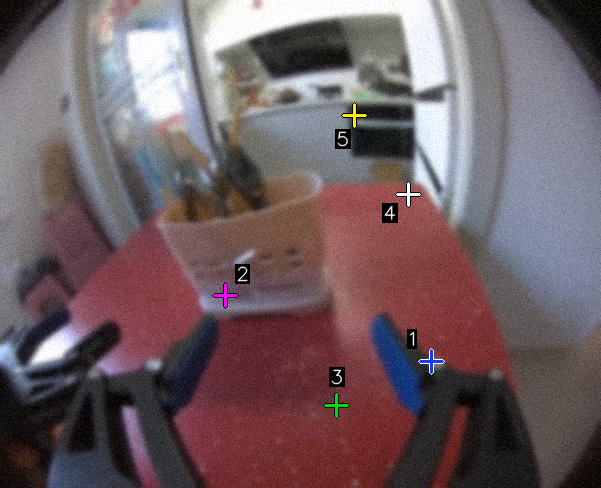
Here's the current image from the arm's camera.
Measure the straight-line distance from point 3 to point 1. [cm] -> Around 12 cm.
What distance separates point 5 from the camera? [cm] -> That's 151 cm.
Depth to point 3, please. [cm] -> Somewhere near 16 cm.
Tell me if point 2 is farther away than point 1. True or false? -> True
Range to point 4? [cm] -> It's roughly 44 cm from the lens.
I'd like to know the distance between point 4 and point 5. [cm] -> 145 cm
